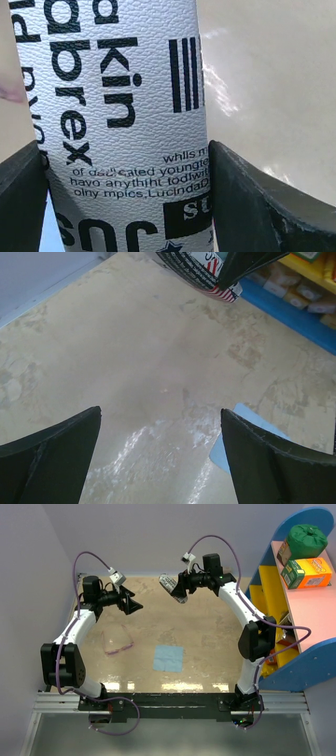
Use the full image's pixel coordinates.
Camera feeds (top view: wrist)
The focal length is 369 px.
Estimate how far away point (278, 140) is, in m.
0.349
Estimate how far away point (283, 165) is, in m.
0.342
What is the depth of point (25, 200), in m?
0.109
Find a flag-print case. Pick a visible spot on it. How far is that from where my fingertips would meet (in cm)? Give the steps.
Where the fingertips would meet: pixel (129, 148), depth ≈ 14.9 cm
Flag-print case: pixel (116, 90), depth ≈ 11.4 cm
Forward = object depth − fingertip depth = 11.4 − 14.9 = -3.5 cm
Right of the fingertips ≈ -0.4 cm
Down from the fingertips ≈ -2.2 cm
Total distance = √(forward² + right² + down²) = √((-3.5)² + (-0.4)² + (-2.2)²) = 4.2 cm
